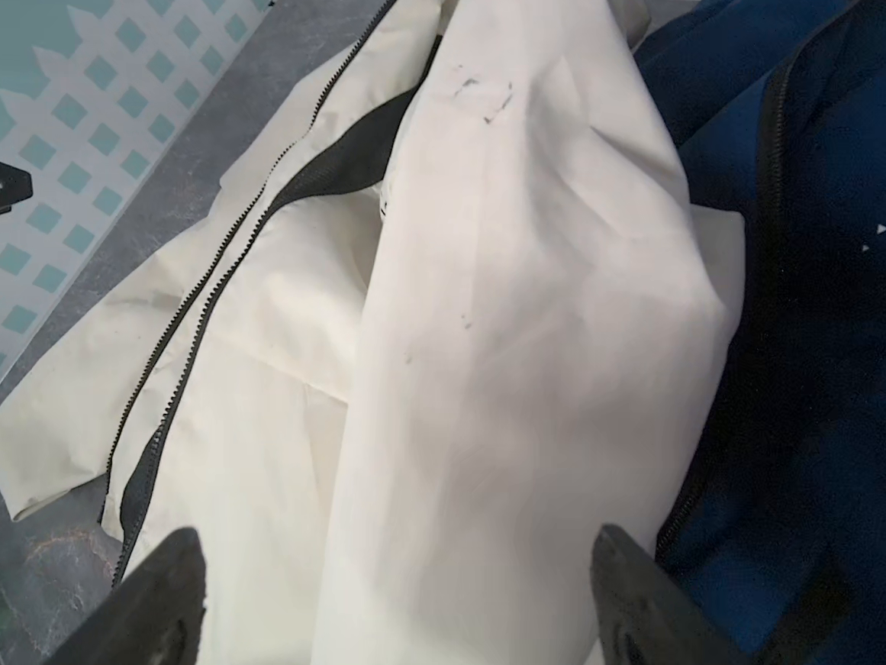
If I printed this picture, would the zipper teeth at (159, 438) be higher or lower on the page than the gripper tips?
The zipper teeth at (159, 438) is higher in the picture.
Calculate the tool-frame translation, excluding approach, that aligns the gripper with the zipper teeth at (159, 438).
You'd move 150mm left and 137mm down.
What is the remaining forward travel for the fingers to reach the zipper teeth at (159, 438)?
About 178mm, forward only.
